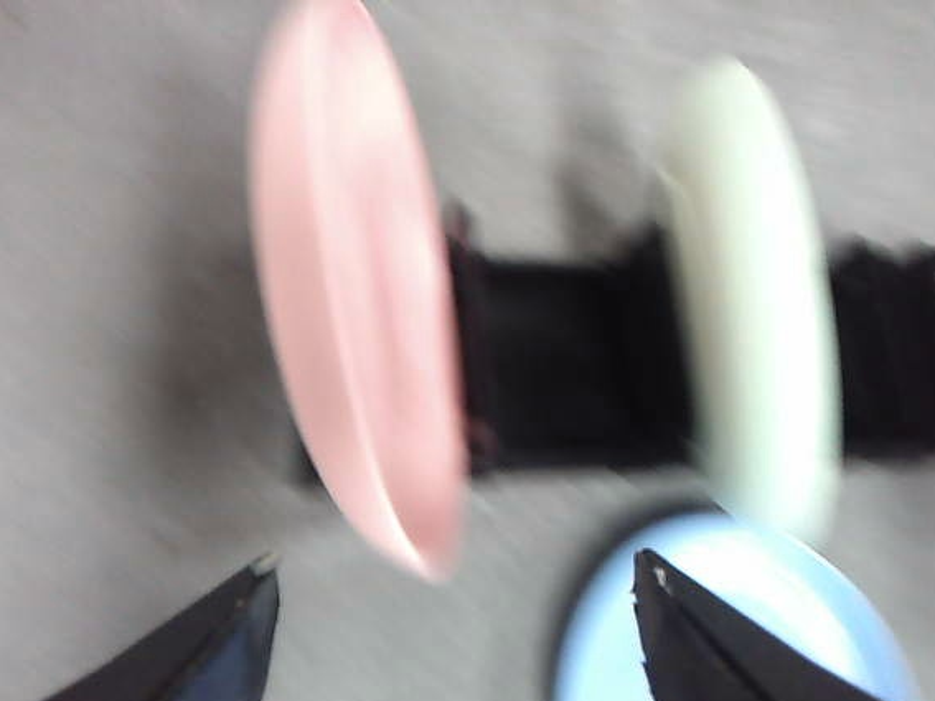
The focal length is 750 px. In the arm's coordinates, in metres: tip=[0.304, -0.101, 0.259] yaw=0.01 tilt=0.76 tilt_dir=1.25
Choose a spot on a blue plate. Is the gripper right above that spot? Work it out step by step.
Blue plate: at (619, 693)
Going straight down, the gripper lands at: (303, 638)
Offset right in the image ~ 0.153 m
Offset up in the image ~ -0.024 m
Image right, in the arm's axes = (cos(yaw), sin(yaw)) = (cos(0.01), sin(0.01)) = (1.000, 0.010)
Image up, in the arm's axes = (-sin(yaw), cos(yaw)) = (-0.010, 1.000)
Move = offset right * image right + offset up * image up = 0.153 * (1.000, 0.010) + (-0.024) * (-0.010, 1.000) = (0.153, -0.022) m
Target = tip + move = (0.304, -0.101) + (0.153, -0.022) = (0.457, -0.123) m
Length of the move = sqrt(0.153**2 + (-0.022)**2) = 0.155 m
Lined up (within 0.02 m)? 0.155 >= 0.02, so no
